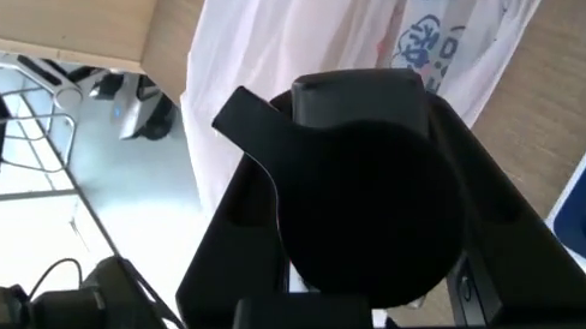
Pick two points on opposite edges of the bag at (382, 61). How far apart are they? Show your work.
Actual size ≈ 20.5 cm
Opposite edges: (189, 61), (508, 61)
Apparent size = 508 - 189 = 319 px
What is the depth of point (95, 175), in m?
2.506
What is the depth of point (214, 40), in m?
0.268
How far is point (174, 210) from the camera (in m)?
1.885
